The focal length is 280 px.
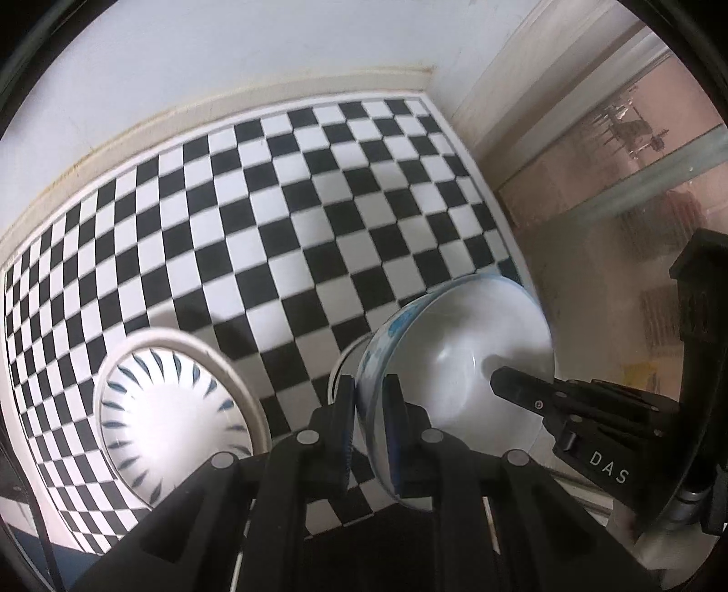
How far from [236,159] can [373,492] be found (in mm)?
442

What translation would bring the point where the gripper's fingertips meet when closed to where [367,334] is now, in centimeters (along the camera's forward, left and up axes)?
(16.6, -0.5, 0.8)

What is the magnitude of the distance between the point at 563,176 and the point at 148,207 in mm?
586

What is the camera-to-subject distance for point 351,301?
0.988 feet

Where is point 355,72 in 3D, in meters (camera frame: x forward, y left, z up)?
(0.302, 0.012, 0.353)

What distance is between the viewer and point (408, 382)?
0.155 metres

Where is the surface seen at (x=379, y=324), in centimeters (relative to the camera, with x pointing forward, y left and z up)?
(30.5, -1.7, -1.6)

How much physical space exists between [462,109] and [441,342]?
1.387ft

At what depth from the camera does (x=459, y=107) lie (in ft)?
1.164

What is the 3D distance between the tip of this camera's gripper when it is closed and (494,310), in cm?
8.1

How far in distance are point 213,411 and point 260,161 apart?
0.292 meters

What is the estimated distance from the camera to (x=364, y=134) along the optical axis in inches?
13.11

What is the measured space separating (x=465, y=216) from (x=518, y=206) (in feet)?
0.550

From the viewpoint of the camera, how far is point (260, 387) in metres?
0.267

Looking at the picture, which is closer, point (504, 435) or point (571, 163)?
point (504, 435)

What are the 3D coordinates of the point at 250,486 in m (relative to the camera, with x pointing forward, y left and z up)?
(0.062, 0.032, -0.050)

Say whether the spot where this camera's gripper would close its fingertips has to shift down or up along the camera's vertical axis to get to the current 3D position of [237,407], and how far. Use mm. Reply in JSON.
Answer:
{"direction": "down", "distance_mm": 55}

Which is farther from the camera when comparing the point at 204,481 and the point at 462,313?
the point at 462,313

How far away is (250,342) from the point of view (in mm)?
270

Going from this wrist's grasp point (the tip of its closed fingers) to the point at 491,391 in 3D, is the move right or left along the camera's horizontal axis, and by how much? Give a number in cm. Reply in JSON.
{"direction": "right", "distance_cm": 7.7}

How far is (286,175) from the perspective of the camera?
0.301 m

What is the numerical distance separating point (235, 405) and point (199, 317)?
0.105 metres

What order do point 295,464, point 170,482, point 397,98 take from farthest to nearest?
point 397,98 > point 170,482 > point 295,464

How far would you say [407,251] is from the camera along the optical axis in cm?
32.5

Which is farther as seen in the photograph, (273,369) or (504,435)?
(273,369)

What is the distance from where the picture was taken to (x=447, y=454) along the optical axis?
0.068m

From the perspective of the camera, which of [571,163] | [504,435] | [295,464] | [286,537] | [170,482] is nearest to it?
[286,537]
